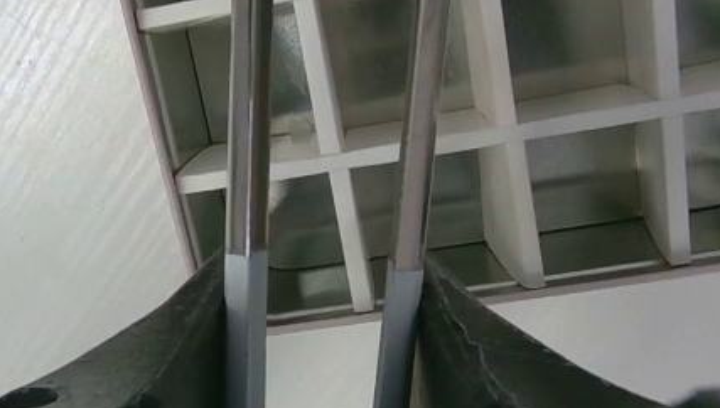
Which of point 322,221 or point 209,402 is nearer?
point 209,402

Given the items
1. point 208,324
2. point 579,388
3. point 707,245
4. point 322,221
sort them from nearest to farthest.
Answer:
point 579,388 < point 208,324 < point 707,245 < point 322,221

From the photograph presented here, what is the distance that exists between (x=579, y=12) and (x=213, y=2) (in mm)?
116

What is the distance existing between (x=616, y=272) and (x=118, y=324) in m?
0.17

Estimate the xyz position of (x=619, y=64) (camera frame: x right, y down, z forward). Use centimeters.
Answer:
(8.2, -4.4, 23.2)

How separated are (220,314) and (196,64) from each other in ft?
0.49

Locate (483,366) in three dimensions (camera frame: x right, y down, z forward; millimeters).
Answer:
(14, 19, 86)

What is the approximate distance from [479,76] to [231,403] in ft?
0.42

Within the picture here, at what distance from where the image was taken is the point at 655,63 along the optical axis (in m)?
0.19

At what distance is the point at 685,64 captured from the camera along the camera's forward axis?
233mm

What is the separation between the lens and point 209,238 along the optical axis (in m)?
0.21

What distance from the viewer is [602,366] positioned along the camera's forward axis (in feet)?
0.87

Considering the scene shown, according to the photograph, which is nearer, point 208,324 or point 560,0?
point 208,324

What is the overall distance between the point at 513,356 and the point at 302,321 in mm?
125

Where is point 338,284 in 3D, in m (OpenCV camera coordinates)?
(-0.008, 0.027, 0.247)

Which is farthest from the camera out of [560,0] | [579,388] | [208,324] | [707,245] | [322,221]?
[322,221]

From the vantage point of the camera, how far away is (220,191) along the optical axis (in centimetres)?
21.0

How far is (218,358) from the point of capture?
0.10 metres

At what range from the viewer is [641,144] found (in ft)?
0.76

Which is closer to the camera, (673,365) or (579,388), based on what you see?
(579,388)

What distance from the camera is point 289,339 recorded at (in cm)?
26.6

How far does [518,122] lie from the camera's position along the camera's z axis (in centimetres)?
19.2

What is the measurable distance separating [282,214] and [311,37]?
0.08 m
